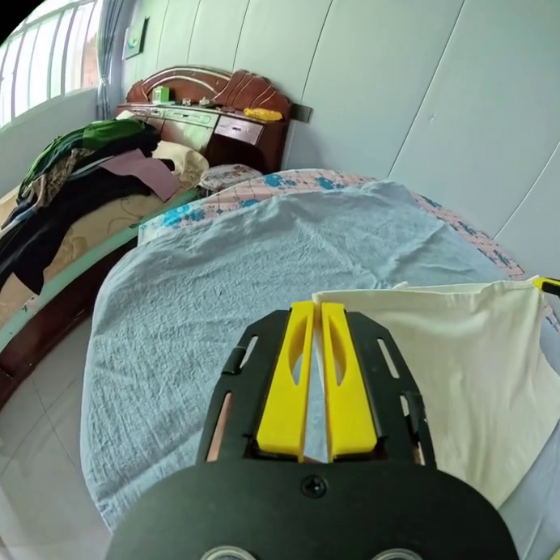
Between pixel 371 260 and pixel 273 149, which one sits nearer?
pixel 371 260

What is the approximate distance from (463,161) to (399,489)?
1.419m

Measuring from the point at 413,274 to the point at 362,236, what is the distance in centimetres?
17.6

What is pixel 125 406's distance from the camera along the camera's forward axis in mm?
248

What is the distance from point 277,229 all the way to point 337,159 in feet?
3.617

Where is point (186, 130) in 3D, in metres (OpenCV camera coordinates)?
(-0.809, -1.252, 1.641)

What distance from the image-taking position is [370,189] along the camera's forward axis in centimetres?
82.0

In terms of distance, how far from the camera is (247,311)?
385mm

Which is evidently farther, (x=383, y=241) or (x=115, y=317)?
(x=383, y=241)

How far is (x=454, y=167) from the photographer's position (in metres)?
0.919

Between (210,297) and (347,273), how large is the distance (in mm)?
291

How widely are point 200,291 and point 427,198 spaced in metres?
1.226

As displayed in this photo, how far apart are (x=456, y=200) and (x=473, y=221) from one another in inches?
6.25

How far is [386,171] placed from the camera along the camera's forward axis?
1.195 metres

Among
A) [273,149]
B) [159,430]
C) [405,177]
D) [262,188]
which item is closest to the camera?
[159,430]

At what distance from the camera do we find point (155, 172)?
1304 mm

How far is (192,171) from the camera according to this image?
1533mm

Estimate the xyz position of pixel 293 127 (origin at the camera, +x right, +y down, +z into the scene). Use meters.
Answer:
(0.059, -1.059, 1.408)

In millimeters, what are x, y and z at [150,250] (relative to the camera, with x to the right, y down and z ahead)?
(-256, -63, 420)

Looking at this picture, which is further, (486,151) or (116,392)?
(486,151)

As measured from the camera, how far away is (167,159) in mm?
1392

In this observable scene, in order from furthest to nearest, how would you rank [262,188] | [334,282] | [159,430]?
[262,188], [334,282], [159,430]

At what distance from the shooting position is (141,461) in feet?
0.662
